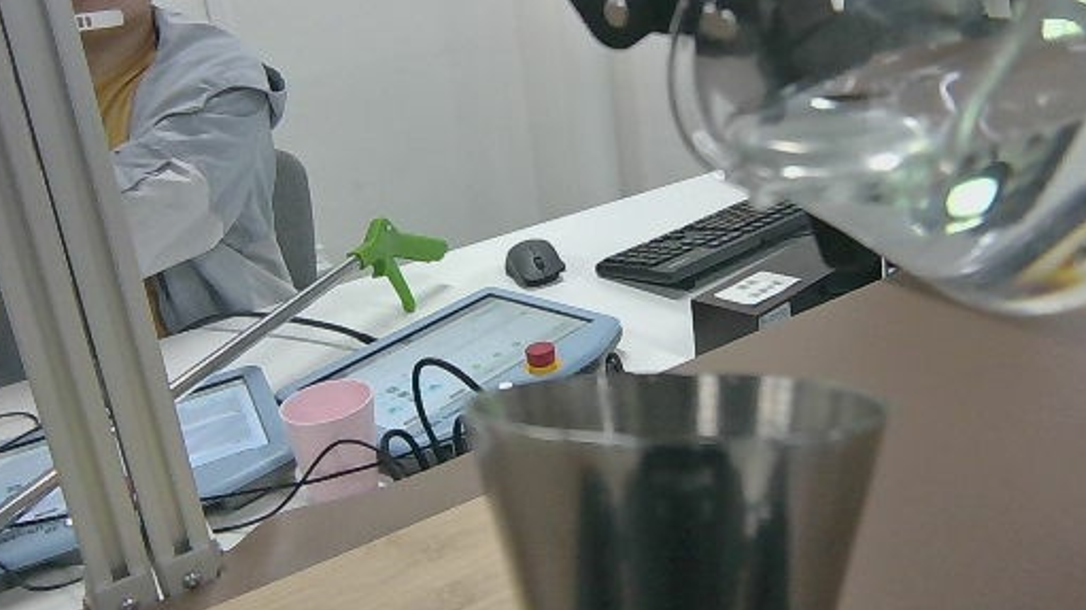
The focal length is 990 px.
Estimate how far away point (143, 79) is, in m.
1.231
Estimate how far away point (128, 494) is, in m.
0.521
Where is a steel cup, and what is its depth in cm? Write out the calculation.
Position in the image: (676, 549)
Edge pixels: (504, 551), (851, 551)
Size in the image = 851 - 504 = 347 px
Actual size: about 4.5 cm
Distance from the camera = focal length * actual size / size in the image = 990 * 4.5 / 347 = 12.8 cm
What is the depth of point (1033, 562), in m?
0.501
